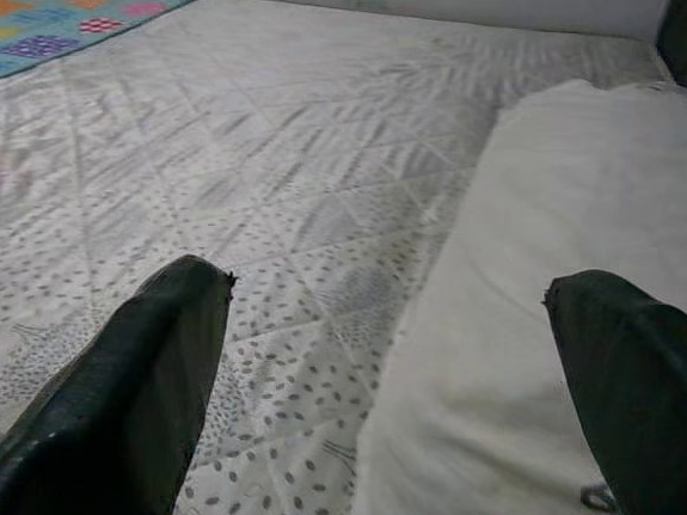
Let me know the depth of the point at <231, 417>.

about 14.5 in

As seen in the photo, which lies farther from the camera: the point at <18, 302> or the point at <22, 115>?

the point at <22, 115>

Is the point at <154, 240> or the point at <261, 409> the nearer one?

the point at <261, 409>

